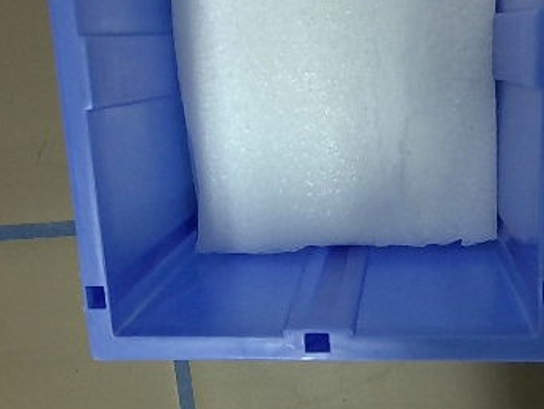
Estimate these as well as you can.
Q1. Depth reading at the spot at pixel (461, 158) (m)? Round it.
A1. about 0.38m

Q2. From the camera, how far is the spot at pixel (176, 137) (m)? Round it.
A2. about 0.40m

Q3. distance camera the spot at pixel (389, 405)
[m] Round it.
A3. about 0.45m

